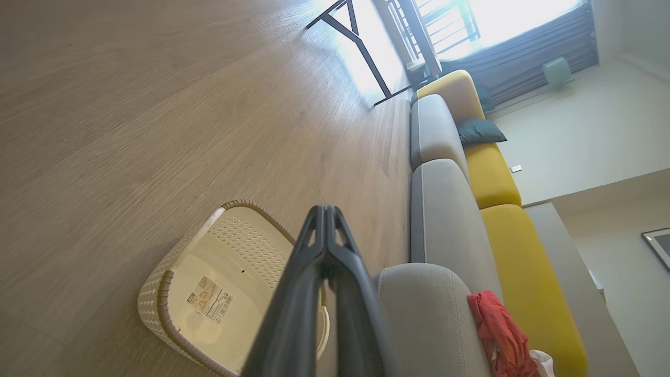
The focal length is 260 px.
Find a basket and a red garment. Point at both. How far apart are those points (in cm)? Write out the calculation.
Basket: at (210, 284), depth ≈ 48.7 cm
Red garment: at (503, 338), depth ≈ 58.8 cm
Gap in the image plane ≈ 66.3 cm
Depth gap = 58.8 - 48.7 = 10.1 cm
Total distance = √(gap in the image plane² + depth gap²) = √(66.3² + 10.1²) = 67.1 cm
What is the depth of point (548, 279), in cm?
141.2
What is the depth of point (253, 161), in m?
0.695
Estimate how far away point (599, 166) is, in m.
2.045
